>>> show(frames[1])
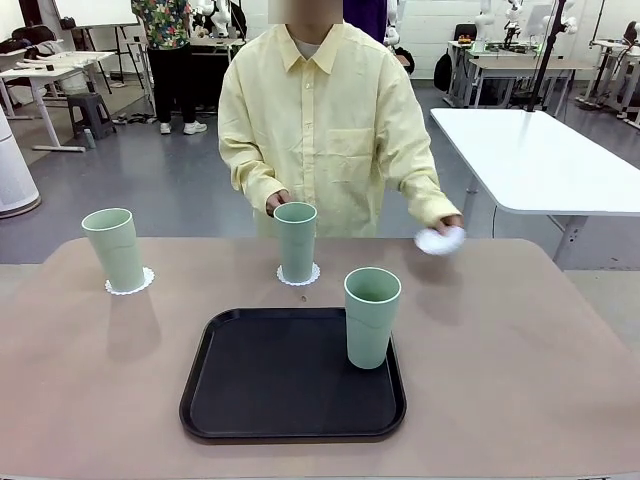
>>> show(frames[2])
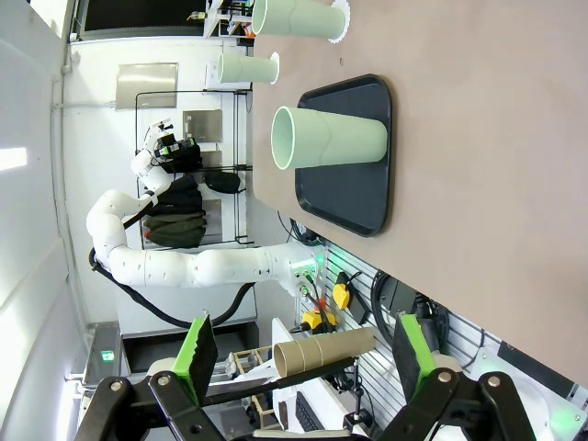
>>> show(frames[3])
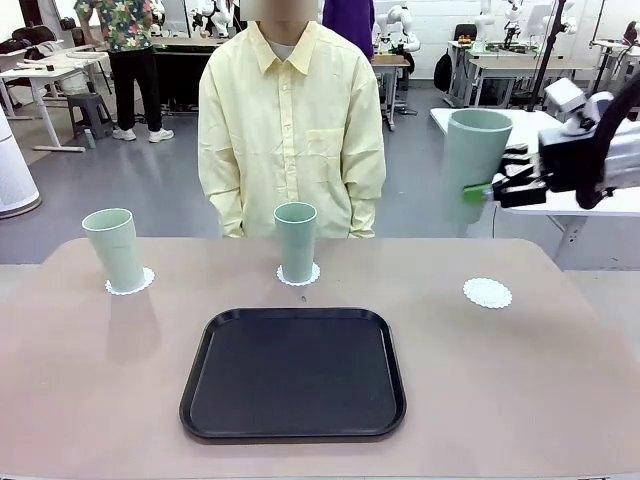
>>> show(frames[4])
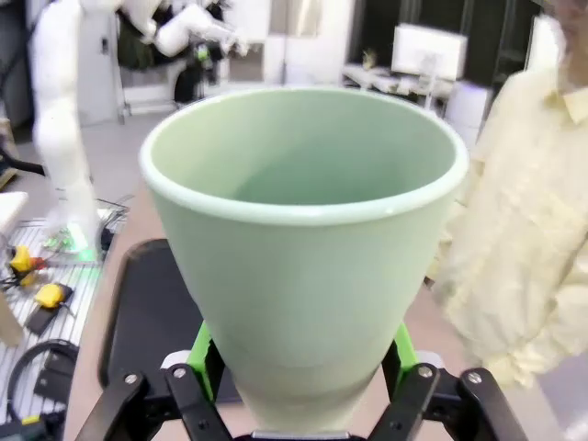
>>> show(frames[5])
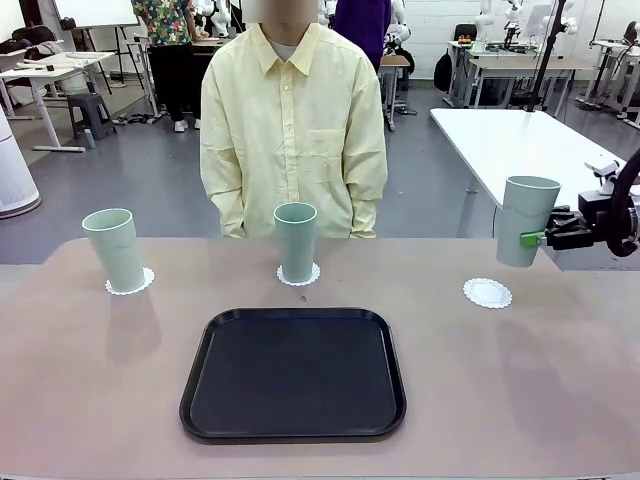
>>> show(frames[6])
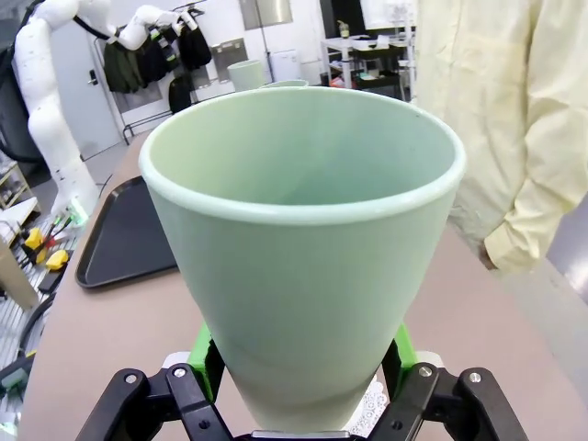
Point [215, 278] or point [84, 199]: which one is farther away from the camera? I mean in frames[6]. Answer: point [84, 199]
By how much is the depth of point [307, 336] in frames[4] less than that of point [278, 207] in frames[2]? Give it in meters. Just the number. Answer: 0.867
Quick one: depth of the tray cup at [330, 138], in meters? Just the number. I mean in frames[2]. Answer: 0.425
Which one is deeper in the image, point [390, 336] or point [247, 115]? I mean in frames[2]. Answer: point [247, 115]
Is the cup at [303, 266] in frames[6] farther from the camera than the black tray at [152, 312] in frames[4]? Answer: No.
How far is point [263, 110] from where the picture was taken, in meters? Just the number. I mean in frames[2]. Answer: 0.993
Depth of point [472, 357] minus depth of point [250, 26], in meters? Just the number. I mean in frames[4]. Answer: -2.727
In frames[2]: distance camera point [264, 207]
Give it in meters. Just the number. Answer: 3.762
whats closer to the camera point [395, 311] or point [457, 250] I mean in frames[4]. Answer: point [395, 311]
